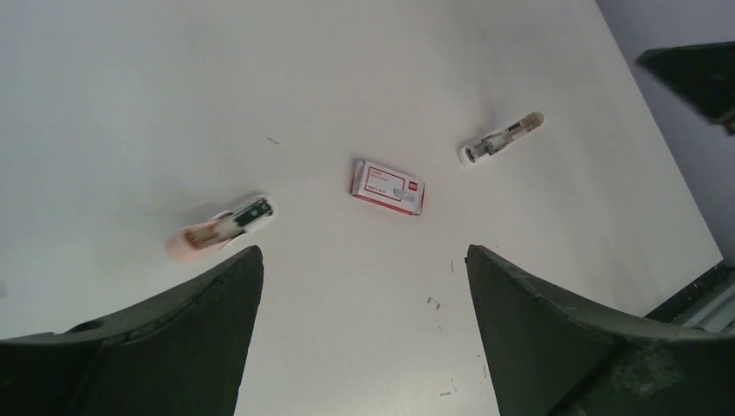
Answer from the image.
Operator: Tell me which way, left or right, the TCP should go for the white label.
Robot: Right
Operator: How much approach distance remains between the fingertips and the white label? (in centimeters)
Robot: 18.5cm
